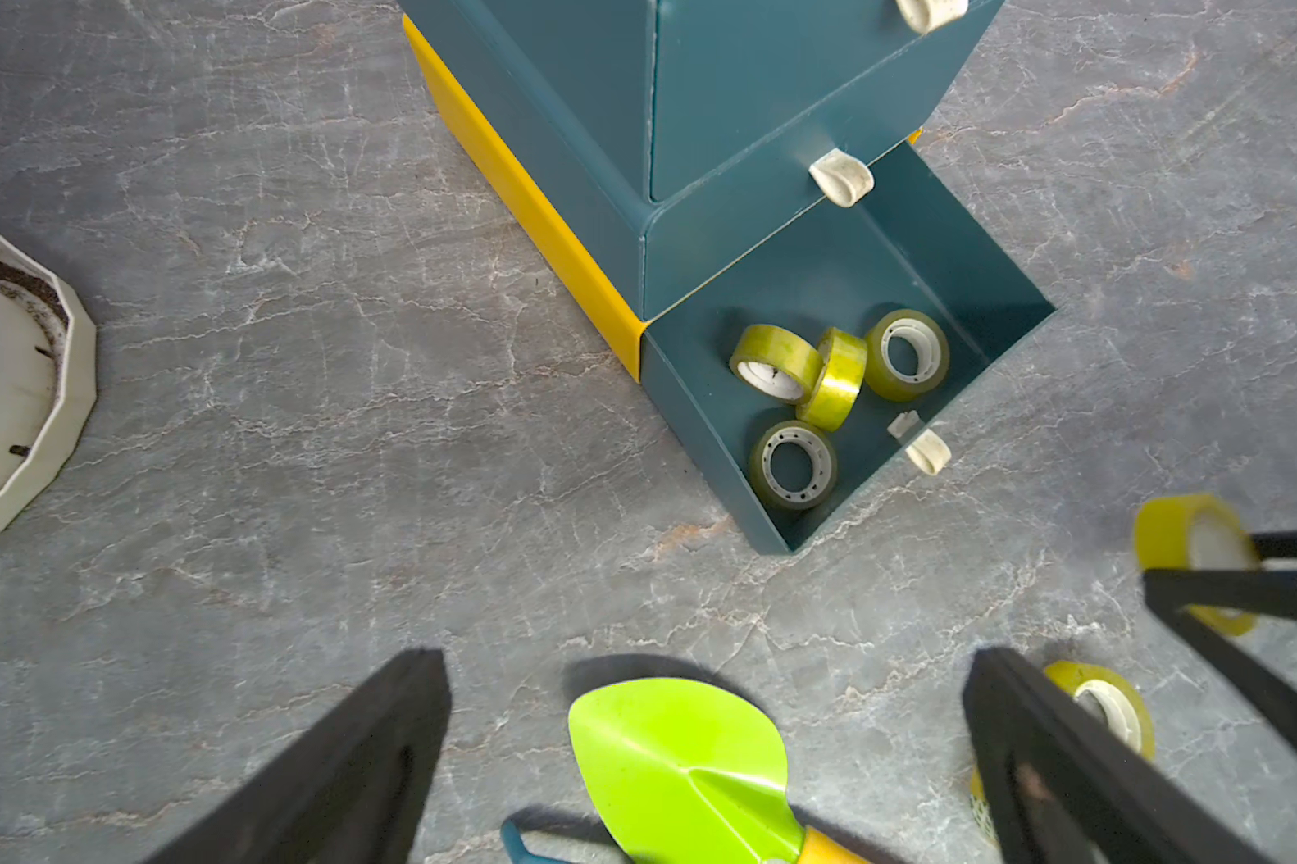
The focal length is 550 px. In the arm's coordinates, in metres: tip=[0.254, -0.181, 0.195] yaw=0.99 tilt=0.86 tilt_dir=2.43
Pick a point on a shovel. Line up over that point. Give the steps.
Shovel: pixel (681, 756)
Spot straight below the gripper: (642, 630)
Error right in the picture ≈ 0.018 m
Error up in the picture ≈ -0.047 m
Picture right, in the arm's axes = (cos(yaw), sin(yaw)) = (cos(0.99), sin(0.99)) = (0.549, 0.836)
Picture up, in the arm's axes = (-sin(yaw), cos(yaw)) = (-0.836, 0.549)
Move = error right × picture right + error up × picture up = 0.018 × (0.549, 0.836) + (-0.047) × (-0.836, 0.549) = (0.049, -0.011) m
New position = tip + move = (0.254, -0.181) + (0.049, -0.011) = (0.303, -0.192) m
Distance to move = √(0.049² + (-0.011)²) = 0.050 m
Lined up before moving (within 0.02 m)? 0.050 ≥ 0.02, so no
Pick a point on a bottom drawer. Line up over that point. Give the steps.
Bottom drawer: pixel (899, 251)
Spot straight below the gripper: (642, 630)
Error right in the picture ≈ 0.154 m
Error up in the picture ≈ 0.201 m
Picture right, in the arm's axes = (cos(yaw), sin(yaw)) = (cos(0.99), sin(0.99)) = (0.549, 0.836)
Picture up, in the arm's axes = (-sin(yaw), cos(yaw)) = (-0.836, 0.549)
Move = error right × picture right + error up × picture up = 0.154 × (0.549, 0.836) + 0.201 × (-0.836, 0.549) = (-0.083, 0.239) m
New position = tip + move = (0.254, -0.181) + (-0.083, 0.239) = (0.171, 0.058) m
Distance to move = √((-0.083)² + 0.239²) = 0.253 m
Lined up before moving (within 0.02 m)? 0.253 ≥ 0.02, so no
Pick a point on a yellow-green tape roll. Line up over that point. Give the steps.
Yellow-green tape roll: pixel (845, 353)
Spot straight below the gripper: (642, 630)
Error right in the picture ≈ 0.094 m
Error up in the picture ≈ 0.118 m
Picture right, in the arm's axes = (cos(yaw), sin(yaw)) = (cos(0.99), sin(0.99)) = (0.549, 0.836)
Picture up, in the arm's axes = (-sin(yaw), cos(yaw)) = (-0.836, 0.549)
Move = error right × picture right + error up × picture up = 0.094 × (0.549, 0.836) + 0.118 × (-0.836, 0.549) = (-0.047, 0.143) m
New position = tip + move = (0.254, -0.181) + (-0.047, 0.143) = (0.207, -0.038) m
Distance to move = √((-0.047)² + 0.143²) = 0.151 m
Lined up before moving (within 0.02 m)? 0.151 ≥ 0.02, so no
